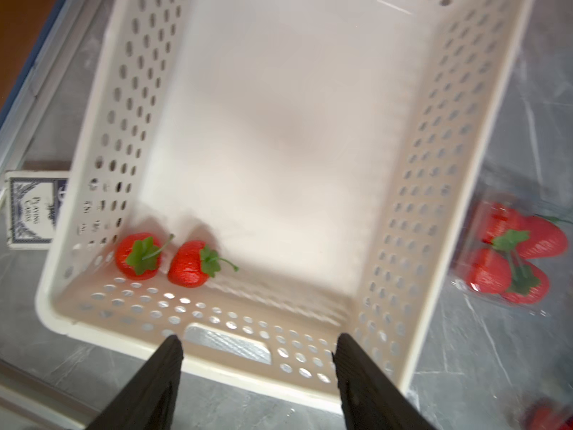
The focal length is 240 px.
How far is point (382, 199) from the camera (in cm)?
24.4
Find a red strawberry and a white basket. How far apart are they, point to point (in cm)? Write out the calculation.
Red strawberry: at (488, 276), depth ~ 21.6 cm
White basket: at (309, 151), depth ~ 23.7 cm
Gap in the image plane ~ 19.2 cm
Depth gap = 23.7 - 21.6 = 2.1 cm
Distance = sqrt(gap in the image plane**2 + depth gap**2) = sqrt(19.2**2 + 2.1**2) = 19.3 cm
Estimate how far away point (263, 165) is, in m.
0.235
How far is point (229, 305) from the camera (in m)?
0.227
